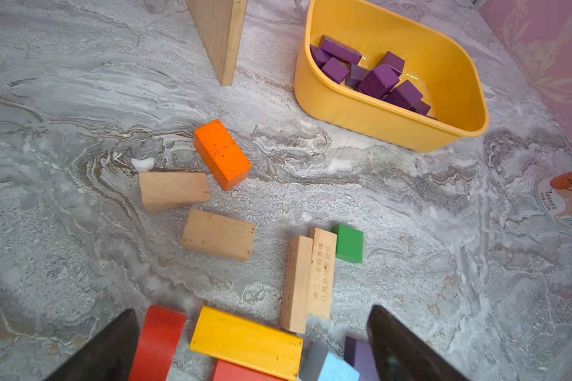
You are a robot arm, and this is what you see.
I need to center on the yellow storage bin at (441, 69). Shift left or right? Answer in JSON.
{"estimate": "right"}

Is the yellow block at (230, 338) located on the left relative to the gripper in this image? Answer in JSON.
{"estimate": true}

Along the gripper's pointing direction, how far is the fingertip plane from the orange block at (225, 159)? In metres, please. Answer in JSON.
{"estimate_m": 0.150}

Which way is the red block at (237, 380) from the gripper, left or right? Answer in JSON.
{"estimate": "left"}

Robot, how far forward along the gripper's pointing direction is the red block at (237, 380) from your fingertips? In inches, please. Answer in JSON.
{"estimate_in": 1.3}

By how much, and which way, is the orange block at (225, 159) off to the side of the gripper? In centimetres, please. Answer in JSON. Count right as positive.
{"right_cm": -2.7}

